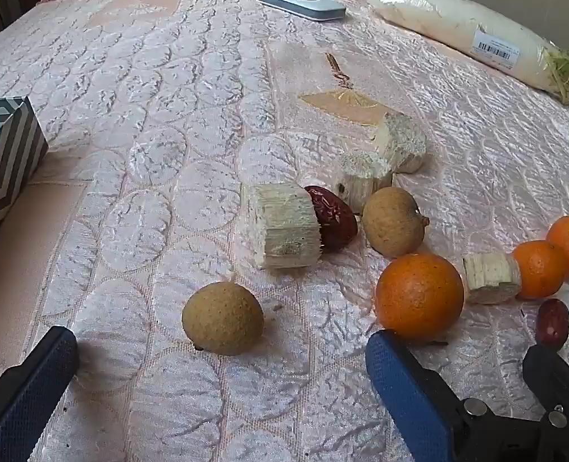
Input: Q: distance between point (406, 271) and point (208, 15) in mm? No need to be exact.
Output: About 317 mm.
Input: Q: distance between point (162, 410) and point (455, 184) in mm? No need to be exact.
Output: About 181 mm.
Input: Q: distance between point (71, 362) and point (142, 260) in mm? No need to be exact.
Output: About 48 mm.
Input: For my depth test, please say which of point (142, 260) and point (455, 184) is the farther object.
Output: Point (455, 184).
